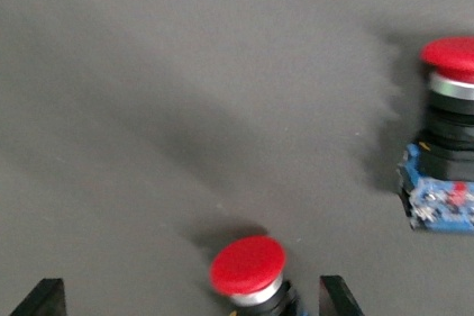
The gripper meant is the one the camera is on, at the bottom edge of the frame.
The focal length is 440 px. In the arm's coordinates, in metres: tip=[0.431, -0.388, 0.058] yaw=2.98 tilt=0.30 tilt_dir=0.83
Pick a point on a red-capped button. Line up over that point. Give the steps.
Red-capped button: pixel (252, 262)
Where the gripper would land: (223, 215)
Gap right in the image ≈ 0.018 m
Gap up in the image ≈ -0.010 m
Image right, in the arm's axes = (cos(yaw), sin(yaw)) = (cos(2.98), sin(2.98)) = (-0.987, 0.161)
Image up, in the arm's axes = (-sin(yaw), cos(yaw)) = (-0.161, -0.987)
Move = gap right × image right + gap up × image up = 0.018 × (-0.987, 0.161) + (-0.010) × (-0.161, -0.987) = (-0.016, 0.013) m
New position = tip + move = (0.431, -0.388) + (-0.016, 0.013) = (0.415, -0.375) m
Distance to move = √((-0.016)² + 0.013²) = 0.021 m
Lined up before the move (within 0.02 m)? 0.021 ≥ 0.02, so no
